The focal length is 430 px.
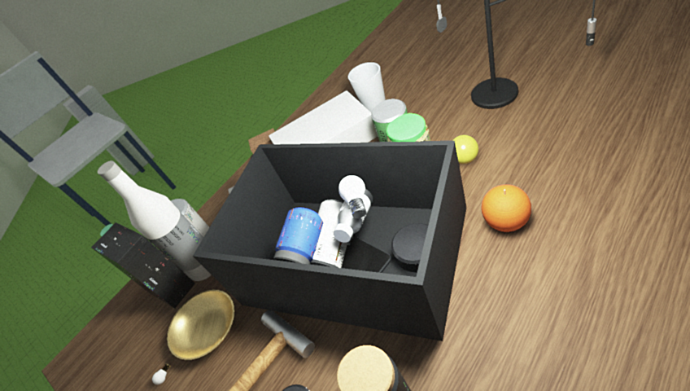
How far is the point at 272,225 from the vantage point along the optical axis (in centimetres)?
87.9

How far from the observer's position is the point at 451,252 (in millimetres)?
685

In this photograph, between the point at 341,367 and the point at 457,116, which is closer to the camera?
the point at 341,367

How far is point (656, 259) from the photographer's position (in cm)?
63.3

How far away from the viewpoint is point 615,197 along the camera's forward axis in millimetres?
719

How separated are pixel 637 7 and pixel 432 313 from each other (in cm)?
95.0

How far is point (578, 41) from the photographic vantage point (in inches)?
39.96

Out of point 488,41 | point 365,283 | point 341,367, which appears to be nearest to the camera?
point 341,367

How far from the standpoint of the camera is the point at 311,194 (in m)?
0.91

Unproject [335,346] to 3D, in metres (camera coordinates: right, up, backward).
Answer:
(-0.015, -0.246, -0.701)

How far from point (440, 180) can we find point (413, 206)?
19.9 centimetres

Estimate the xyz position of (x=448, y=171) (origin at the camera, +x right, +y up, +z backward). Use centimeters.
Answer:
(15.6, 3.6, -64.8)

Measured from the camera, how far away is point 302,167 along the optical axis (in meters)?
0.84

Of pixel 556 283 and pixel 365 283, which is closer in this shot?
pixel 365 283

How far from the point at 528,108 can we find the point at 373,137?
0.34 meters

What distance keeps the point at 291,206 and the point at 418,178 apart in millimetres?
309

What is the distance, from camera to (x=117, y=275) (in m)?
2.15
